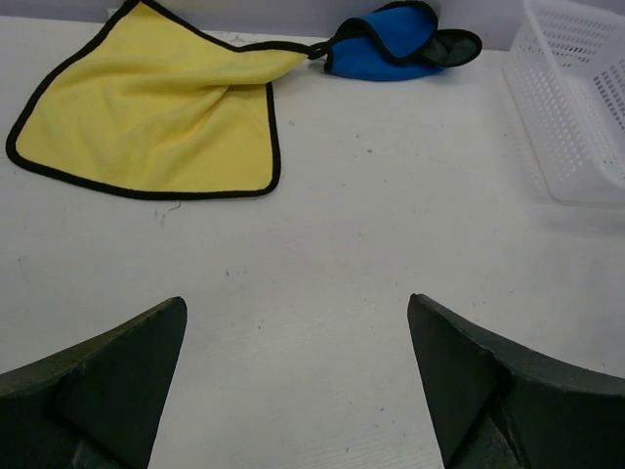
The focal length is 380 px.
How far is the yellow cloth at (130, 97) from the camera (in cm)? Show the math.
Actual span ≈ 25.7 cm
Edge pixels: (51, 73), (276, 141)
Span in the image = √((276 − 51)² + (141 − 73)²) = 235 px
Depth = focal length × actual span / span in the image = 380 × 25.7 / 235 = 41.6 cm
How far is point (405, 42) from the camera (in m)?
0.552
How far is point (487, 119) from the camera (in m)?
0.593
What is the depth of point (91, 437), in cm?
8.3
